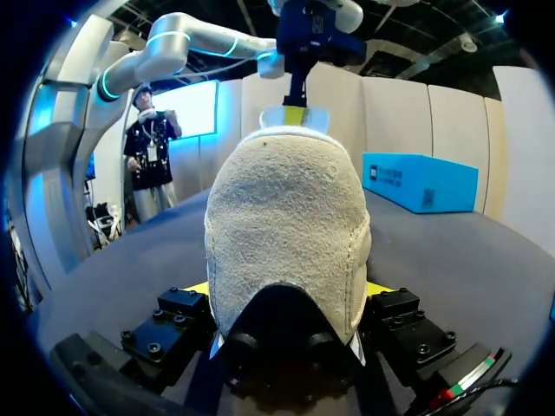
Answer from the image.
In camera coordinates, the spot at pixel (159, 101) has a depth of 145 cm.
In camera coordinates, the spot at pixel (437, 237) has a depth of 24 cm.
In camera coordinates, the spot at pixel (356, 86) has a depth of 155 cm.
